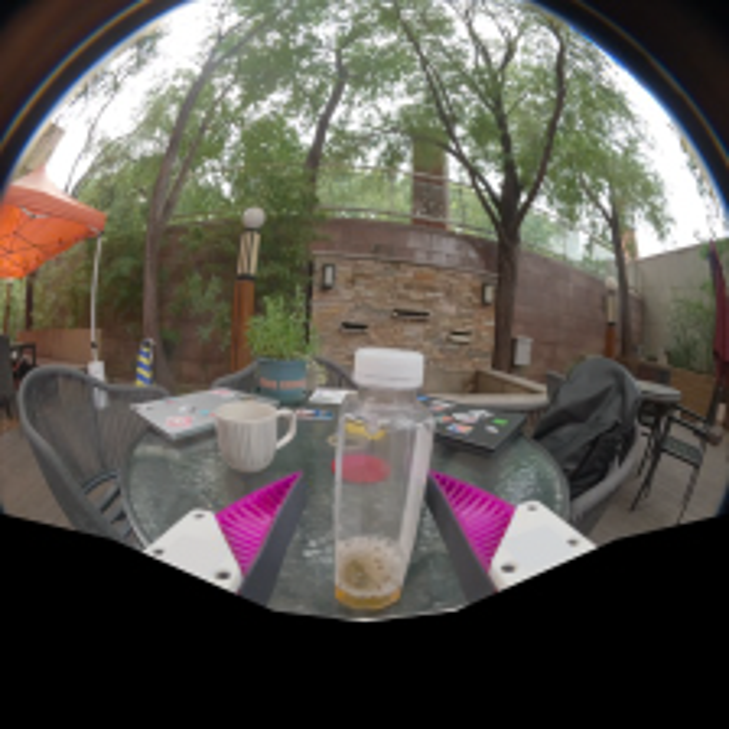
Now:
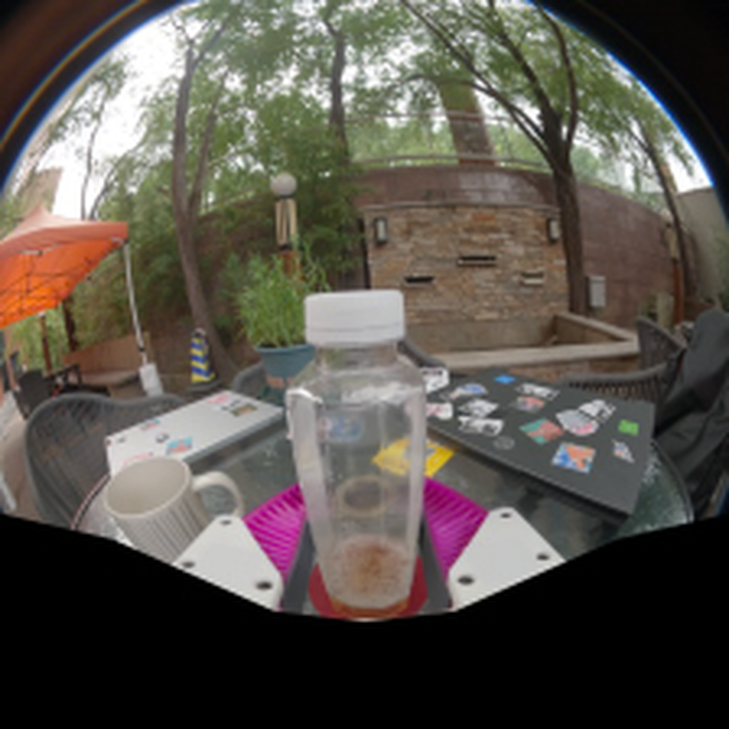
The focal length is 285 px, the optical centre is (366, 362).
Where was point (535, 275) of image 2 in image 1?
[463, 333]
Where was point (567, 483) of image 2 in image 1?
[454, 437]
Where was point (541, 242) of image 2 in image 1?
[474, 304]
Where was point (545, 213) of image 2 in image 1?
[482, 277]
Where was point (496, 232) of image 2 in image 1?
[432, 291]
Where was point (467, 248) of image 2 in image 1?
[403, 303]
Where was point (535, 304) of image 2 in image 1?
[459, 359]
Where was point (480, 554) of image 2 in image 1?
on the gripper
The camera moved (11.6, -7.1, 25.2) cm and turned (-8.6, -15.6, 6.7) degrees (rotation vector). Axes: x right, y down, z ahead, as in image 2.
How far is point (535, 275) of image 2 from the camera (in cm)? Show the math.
Match in image 1: (463, 333)
Lens distortion: too large to triangulate
Depth by eye ~ 296.8 cm
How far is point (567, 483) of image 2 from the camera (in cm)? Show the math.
Match in image 1: (454, 437)
Lens distortion: too large to triangulate
Depth by eye ~ 19.2 cm
